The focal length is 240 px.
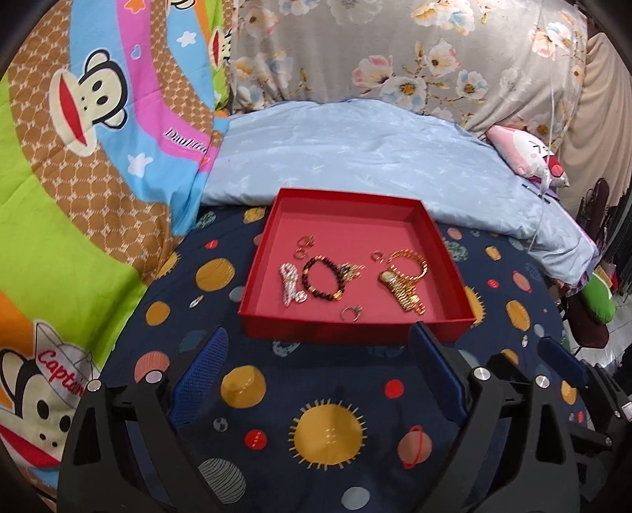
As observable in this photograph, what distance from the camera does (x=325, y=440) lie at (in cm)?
17.1

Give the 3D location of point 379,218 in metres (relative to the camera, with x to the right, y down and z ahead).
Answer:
(0.110, -0.066, 0.411)

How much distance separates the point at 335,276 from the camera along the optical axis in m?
0.315

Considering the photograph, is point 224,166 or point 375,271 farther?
point 224,166

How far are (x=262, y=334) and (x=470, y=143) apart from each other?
114.2 cm

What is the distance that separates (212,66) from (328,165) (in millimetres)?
659

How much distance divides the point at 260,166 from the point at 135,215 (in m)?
0.264

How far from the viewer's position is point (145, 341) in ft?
0.734

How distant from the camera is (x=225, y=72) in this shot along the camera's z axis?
0.693m

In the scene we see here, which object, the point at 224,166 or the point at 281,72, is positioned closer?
the point at 224,166

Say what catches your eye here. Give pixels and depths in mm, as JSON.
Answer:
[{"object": "pale blue pillow", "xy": [375, 158], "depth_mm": 545}]

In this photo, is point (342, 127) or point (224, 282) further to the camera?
point (342, 127)

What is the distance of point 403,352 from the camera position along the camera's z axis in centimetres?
23.5

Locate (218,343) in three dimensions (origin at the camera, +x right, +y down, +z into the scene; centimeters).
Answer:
(-4.6, 4.1, 10.2)

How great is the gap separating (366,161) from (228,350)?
1.576ft

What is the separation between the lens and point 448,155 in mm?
677

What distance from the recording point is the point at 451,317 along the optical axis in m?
0.257

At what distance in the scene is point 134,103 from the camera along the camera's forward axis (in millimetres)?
321
